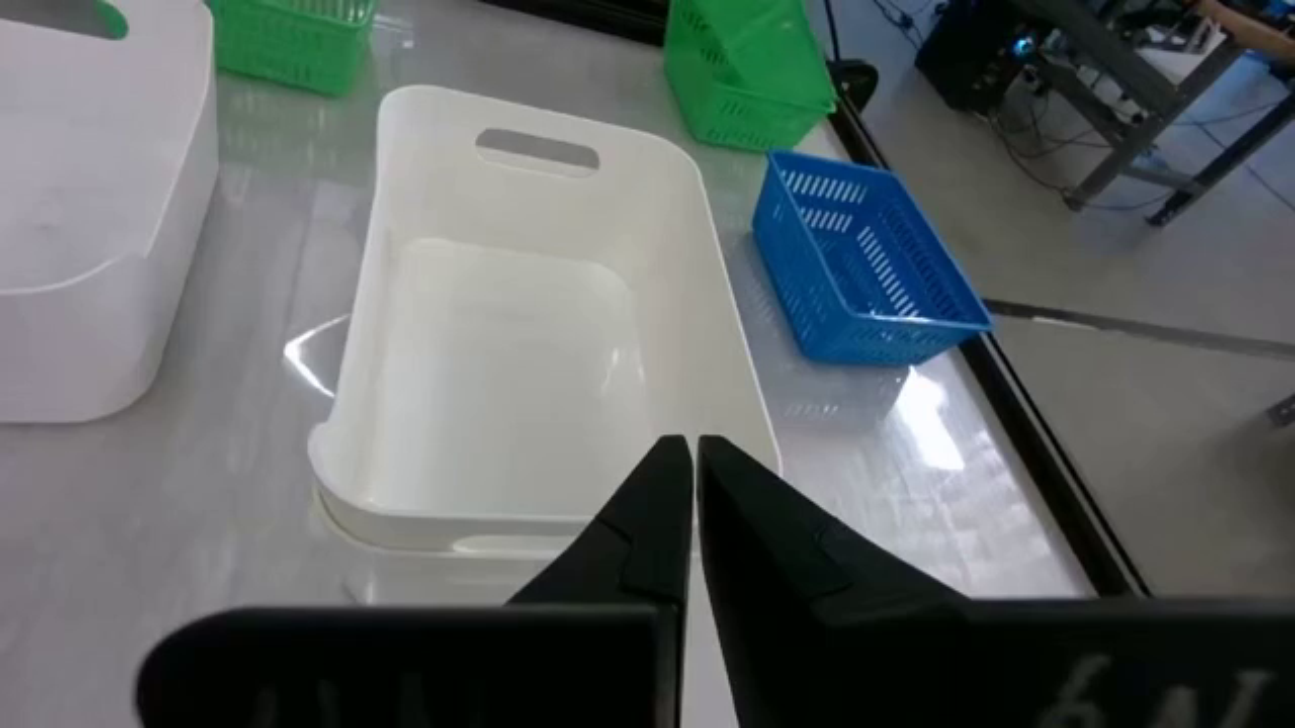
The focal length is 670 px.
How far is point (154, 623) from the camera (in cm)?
21.7
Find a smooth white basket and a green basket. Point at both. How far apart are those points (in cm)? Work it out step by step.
Smooth white basket: pixel (106, 100), depth ~ 32.4 cm
Green basket: pixel (743, 63), depth ~ 51.8 cm
Offset across the image ~ 35.9 cm
Depth offset = 51.8 - 32.4 = 19.4 cm
Total distance = sqrt(offset across the image**2 + depth offset**2) = sqrt(35.9**2 + 19.4**2) = 40.8 cm
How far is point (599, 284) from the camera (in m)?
0.386
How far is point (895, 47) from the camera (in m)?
3.698
